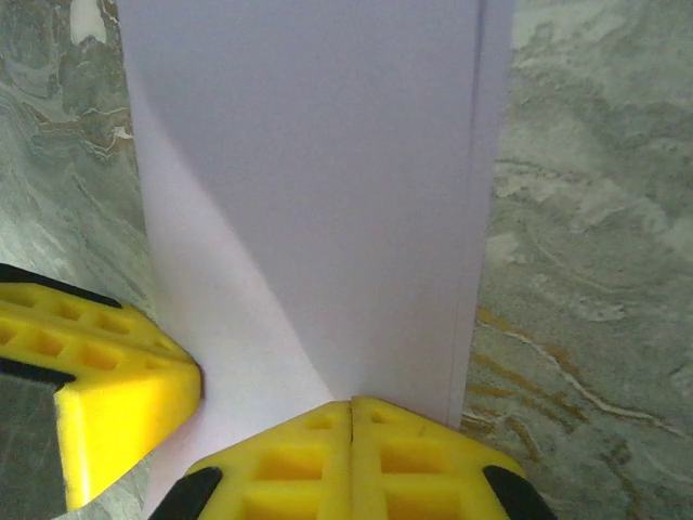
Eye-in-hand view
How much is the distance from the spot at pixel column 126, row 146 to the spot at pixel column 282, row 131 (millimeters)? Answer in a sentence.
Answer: The 3D distance between the spot at pixel column 126, row 146 and the spot at pixel column 282, row 131 comes to 65 millimeters.
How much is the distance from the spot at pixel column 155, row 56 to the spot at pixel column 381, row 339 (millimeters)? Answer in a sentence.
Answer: The 3D distance between the spot at pixel column 155, row 56 and the spot at pixel column 381, row 339 comes to 95 millimeters.
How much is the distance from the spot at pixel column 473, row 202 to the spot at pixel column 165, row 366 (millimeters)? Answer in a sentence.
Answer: The 3D distance between the spot at pixel column 473, row 202 and the spot at pixel column 165, row 366 comes to 95 millimeters.
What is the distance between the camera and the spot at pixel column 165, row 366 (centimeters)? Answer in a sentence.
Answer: In camera coordinates, the spot at pixel column 165, row 366 has a depth of 11.9 centimeters.
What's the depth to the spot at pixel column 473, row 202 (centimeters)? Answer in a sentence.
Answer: From where the picture was taken, the spot at pixel column 473, row 202 is about 7.1 centimeters away.
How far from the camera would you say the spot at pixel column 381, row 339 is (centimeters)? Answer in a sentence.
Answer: Along the camera's viewing axis, the spot at pixel column 381, row 339 is 8.8 centimeters out.
